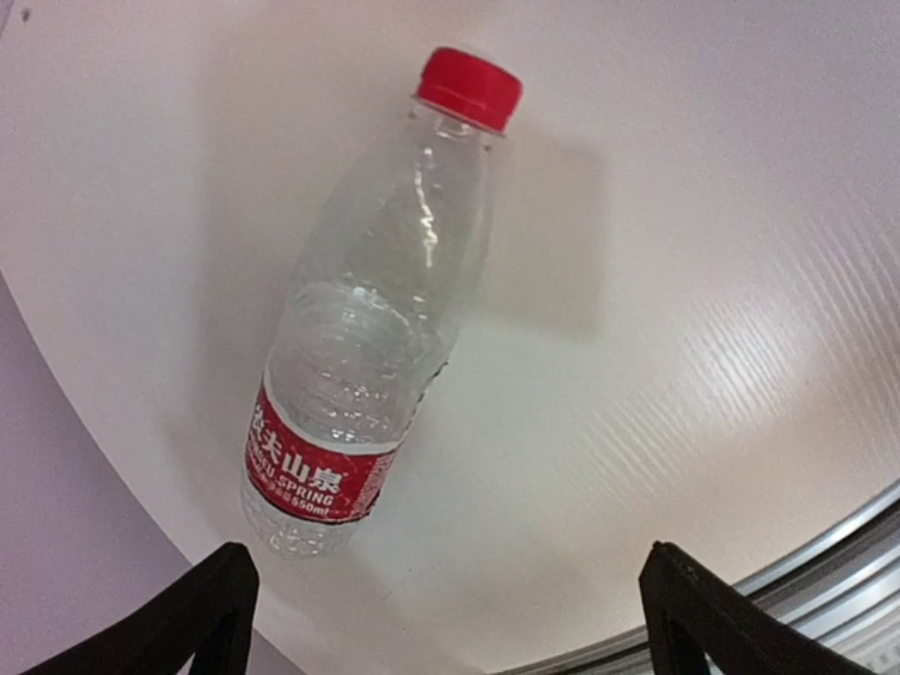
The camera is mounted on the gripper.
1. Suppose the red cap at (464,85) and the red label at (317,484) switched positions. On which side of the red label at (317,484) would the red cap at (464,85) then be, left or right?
left
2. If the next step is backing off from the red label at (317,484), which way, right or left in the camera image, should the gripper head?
right
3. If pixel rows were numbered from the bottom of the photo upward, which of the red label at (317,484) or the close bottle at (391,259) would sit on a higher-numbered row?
the close bottle
